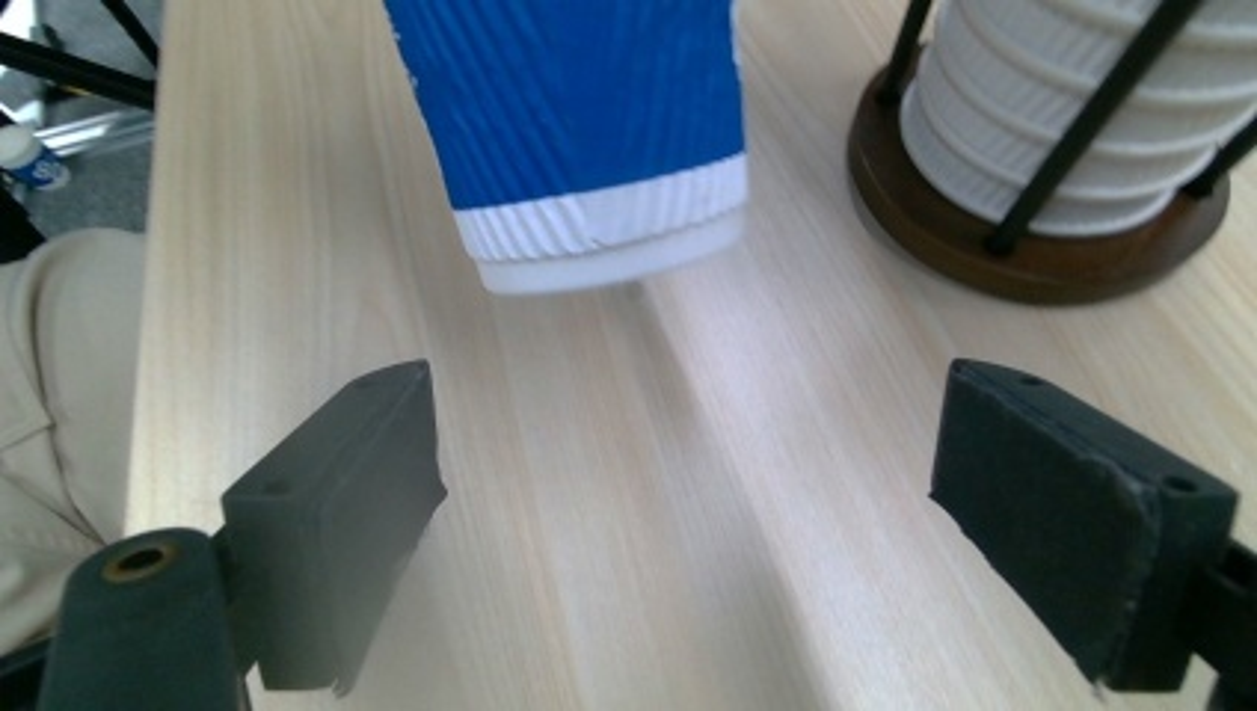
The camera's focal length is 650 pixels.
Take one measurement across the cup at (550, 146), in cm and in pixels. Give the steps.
Real span ≈ 5.4 cm
Edges: (437, 146), (742, 146)
Span in the image = 742 − 437 = 305 px
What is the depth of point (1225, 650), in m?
0.061
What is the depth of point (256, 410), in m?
0.184
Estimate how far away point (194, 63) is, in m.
0.258
